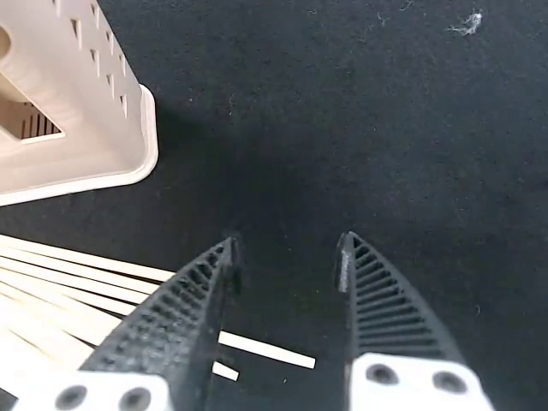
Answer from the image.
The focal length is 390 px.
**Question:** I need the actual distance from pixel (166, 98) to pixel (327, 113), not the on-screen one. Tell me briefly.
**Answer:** Taking depth into account, pixel (166, 98) and pixel (327, 113) are 4.1 inches apart.

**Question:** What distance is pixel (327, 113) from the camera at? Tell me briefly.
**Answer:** The estimated depth of pixel (327, 113) from the camera is 9.4 inches.

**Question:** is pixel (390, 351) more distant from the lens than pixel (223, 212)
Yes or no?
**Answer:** No

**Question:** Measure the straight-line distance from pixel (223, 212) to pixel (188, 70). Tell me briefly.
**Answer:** Going straight from pixel (223, 212) to pixel (188, 70) covers 4.1 inches.

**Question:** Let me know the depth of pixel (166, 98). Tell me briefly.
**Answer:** Pixel (166, 98) is at a depth of 9.9 inches.

